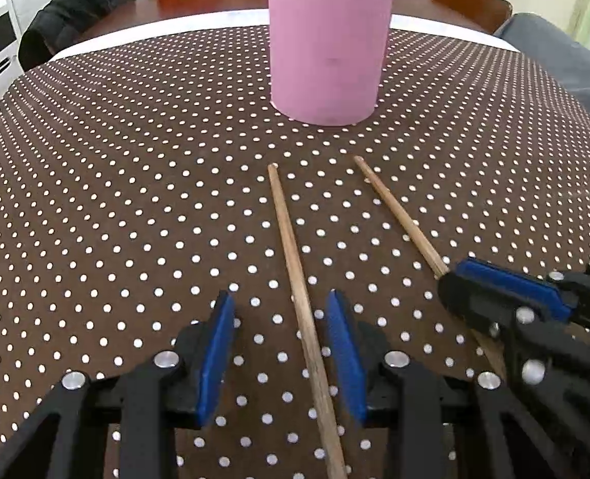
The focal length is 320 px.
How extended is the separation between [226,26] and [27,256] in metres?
0.35

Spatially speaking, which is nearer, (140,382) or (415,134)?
(140,382)

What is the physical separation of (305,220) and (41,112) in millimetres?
287

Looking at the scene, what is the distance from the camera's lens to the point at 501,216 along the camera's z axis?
0.16 m

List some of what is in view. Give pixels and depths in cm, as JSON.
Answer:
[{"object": "pink cup", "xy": [329, 42], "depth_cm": 15.5}, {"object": "brown polka-dot tablecloth", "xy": [96, 185], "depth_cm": 16.4}, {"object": "chair", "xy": [81, 6], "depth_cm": 45.8}]

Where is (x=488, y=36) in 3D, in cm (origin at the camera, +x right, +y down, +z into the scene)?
(35.8, -35.7, 40.3)

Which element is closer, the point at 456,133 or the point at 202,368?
the point at 202,368

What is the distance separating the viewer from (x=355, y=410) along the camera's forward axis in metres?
0.07

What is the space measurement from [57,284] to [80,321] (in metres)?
0.03

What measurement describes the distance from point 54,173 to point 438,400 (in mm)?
243

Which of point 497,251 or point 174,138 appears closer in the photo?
point 497,251

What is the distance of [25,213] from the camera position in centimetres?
14.9

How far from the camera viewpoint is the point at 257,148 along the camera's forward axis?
184 mm

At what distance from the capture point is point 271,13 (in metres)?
0.16

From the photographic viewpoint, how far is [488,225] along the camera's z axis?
157 mm

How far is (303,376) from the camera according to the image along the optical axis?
11.2 cm

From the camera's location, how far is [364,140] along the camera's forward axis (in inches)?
7.60

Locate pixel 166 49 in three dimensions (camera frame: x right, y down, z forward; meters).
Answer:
(-0.143, -0.213, 0.287)
